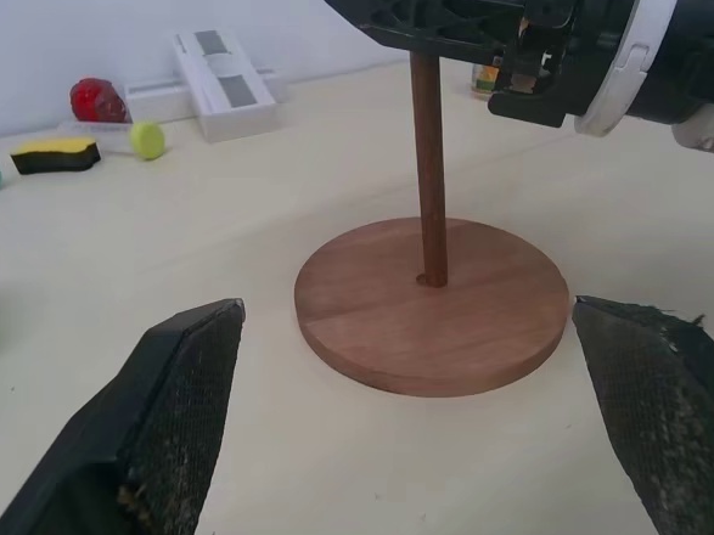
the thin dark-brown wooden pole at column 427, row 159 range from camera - 9 in
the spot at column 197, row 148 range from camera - 20 in
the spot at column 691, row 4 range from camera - 6 in
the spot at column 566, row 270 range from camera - 11 in
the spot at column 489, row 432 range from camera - 8 in
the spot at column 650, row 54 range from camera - 6 in
